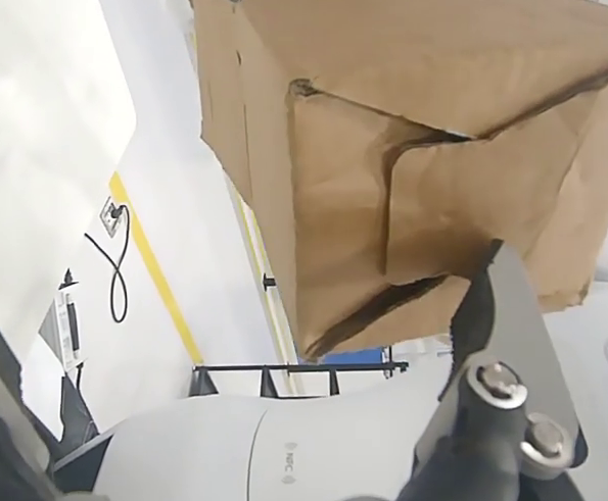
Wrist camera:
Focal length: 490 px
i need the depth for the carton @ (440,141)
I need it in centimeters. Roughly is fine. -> 11 centimeters
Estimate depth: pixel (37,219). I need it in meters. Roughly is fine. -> 0.45 meters
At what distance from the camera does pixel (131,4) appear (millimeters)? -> 2097 millimeters
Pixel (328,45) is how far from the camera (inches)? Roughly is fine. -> 4 inches
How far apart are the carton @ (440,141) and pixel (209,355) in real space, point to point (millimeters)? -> 2838 millimeters
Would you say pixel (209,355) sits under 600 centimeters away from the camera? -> yes
